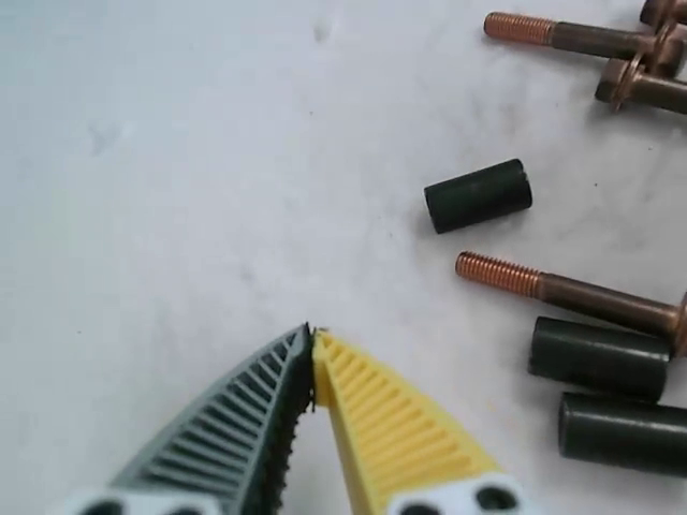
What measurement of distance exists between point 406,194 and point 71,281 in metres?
0.172

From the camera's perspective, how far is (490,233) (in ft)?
0.580

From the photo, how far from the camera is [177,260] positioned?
22.4cm

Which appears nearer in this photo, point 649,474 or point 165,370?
point 649,474

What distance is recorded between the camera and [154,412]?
0.196 m

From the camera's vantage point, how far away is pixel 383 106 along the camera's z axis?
21.8 cm

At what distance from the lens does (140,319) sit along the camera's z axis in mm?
218

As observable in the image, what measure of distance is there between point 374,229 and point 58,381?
0.521ft

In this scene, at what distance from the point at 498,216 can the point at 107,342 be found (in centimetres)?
17.6

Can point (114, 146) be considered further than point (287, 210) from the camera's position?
Yes

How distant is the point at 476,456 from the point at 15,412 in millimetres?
223

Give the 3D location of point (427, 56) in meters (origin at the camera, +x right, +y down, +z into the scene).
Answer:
(0.038, -0.093, 0.221)

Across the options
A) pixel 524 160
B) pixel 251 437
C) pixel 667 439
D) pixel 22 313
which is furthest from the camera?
pixel 22 313

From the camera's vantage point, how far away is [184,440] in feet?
0.290

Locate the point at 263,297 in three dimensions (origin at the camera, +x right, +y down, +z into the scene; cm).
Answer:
(-3.3, 1.6, 20.0)

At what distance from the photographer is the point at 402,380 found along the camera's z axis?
4.26 inches

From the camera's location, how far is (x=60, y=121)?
0.307m

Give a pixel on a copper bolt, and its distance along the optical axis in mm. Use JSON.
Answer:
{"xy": [569, 295], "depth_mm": 149}
